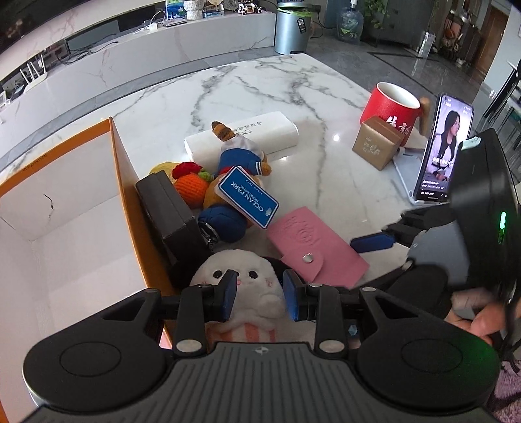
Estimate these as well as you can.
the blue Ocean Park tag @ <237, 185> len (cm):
6.0
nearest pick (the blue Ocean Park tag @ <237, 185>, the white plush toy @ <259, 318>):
white plush toy
